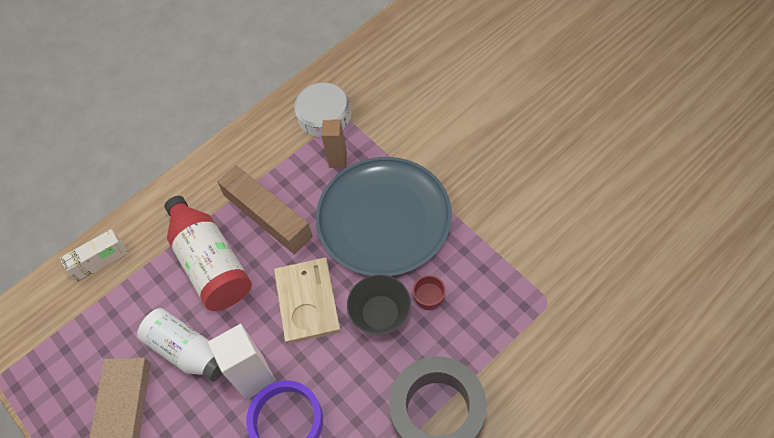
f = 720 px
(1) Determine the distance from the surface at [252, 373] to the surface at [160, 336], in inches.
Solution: 6
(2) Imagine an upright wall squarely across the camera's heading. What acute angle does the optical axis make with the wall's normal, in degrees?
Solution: 61
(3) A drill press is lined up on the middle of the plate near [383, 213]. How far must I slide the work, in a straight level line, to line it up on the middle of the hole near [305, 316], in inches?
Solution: 7
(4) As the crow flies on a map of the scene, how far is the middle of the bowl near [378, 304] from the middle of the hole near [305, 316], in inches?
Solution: 4
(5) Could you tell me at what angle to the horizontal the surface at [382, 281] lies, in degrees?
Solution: 62
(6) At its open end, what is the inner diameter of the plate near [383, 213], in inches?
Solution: 7
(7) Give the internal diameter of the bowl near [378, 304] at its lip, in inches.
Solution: 3
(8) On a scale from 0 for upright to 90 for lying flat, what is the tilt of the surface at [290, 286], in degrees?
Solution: 90
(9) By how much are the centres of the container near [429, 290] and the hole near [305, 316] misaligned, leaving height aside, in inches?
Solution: 7
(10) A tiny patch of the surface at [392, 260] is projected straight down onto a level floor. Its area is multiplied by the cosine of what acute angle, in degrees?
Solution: 13
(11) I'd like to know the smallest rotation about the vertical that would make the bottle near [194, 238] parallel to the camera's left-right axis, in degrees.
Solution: 57
